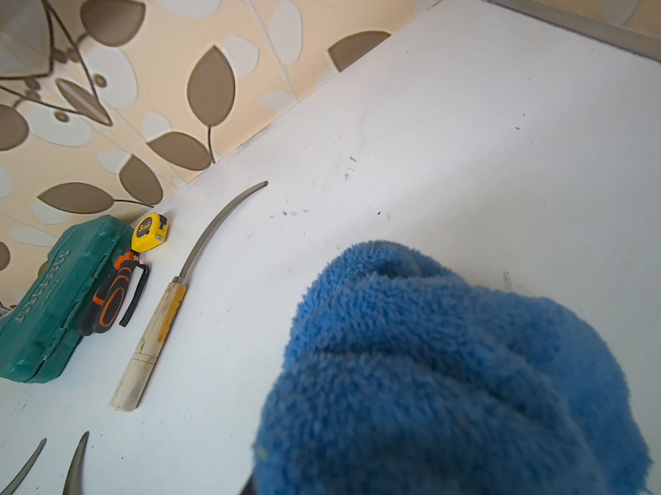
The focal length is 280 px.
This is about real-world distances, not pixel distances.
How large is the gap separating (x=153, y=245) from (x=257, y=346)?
28.8cm

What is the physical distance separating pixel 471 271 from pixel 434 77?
0.787ft

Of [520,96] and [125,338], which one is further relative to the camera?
[125,338]

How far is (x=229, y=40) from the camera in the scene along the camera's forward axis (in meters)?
0.398

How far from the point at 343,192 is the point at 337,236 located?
54mm

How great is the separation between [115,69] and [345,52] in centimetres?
34.6

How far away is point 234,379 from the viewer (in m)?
0.246

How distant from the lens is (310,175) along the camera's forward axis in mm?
344

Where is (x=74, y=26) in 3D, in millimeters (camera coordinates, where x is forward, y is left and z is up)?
(346, 339, 271)

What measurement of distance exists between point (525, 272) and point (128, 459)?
36.5cm

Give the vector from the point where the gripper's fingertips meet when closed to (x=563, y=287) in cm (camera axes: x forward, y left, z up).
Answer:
(7.7, -14.3, 2.6)

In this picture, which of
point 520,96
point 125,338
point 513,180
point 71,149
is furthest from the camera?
point 71,149

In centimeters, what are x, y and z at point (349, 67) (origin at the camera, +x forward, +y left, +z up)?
(44.0, -2.9, 26.9)

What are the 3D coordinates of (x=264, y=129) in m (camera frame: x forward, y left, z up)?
(0.464, 0.113, 0.188)

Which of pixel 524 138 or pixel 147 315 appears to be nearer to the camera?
pixel 524 138

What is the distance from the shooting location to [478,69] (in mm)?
301

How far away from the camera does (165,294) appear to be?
32.4 centimetres

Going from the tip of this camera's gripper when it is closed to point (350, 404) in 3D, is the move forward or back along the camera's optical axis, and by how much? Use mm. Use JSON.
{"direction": "back", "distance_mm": 38}

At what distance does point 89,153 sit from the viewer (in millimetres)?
454

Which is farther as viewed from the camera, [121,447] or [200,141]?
[200,141]

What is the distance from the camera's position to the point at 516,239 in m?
0.199

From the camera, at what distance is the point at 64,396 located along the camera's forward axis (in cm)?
35.4

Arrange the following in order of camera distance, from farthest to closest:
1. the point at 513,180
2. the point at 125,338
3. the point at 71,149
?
the point at 71,149, the point at 125,338, the point at 513,180

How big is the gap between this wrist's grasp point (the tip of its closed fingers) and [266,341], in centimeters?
16.7

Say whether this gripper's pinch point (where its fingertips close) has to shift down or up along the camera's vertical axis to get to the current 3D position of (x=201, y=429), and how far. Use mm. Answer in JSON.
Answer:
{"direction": "down", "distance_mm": 97}

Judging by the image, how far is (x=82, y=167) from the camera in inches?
18.36

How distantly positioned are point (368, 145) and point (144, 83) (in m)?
0.361
